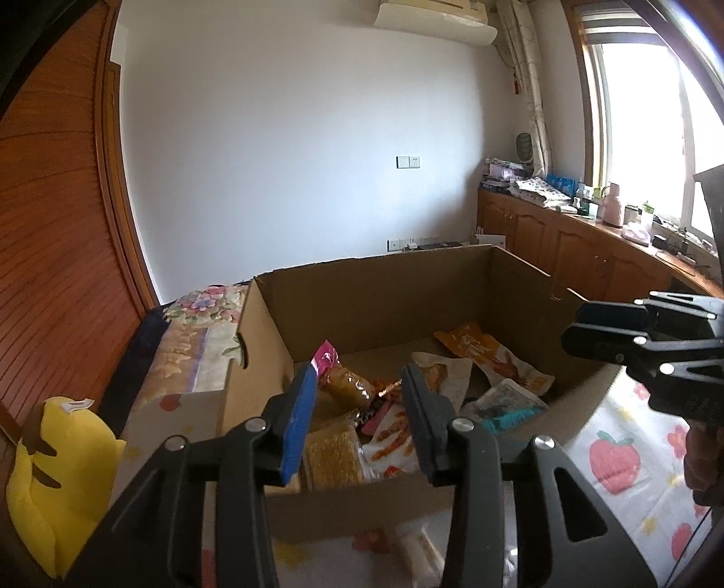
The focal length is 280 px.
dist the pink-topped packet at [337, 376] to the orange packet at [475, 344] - 0.2 m.
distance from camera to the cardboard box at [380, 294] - 0.3 m.
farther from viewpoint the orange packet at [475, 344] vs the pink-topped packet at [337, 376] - The orange packet.
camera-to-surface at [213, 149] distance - 1.4 m.
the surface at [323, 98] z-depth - 1.4 m.
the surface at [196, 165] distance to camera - 1.4 m.
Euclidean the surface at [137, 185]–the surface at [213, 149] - 0.6 m.
